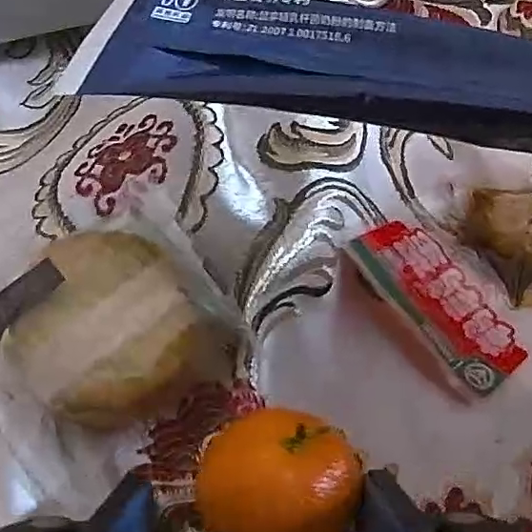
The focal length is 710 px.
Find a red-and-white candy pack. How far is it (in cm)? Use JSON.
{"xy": [441, 307], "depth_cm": 20.1}
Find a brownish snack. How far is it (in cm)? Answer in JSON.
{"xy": [527, 231], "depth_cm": 21.1}
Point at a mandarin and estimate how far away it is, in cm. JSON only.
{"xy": [279, 485], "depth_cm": 14.0}
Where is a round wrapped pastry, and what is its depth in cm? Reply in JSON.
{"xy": [106, 331], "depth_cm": 16.6}
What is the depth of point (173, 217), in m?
0.20
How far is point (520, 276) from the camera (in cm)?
21.3
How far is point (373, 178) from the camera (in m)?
0.22
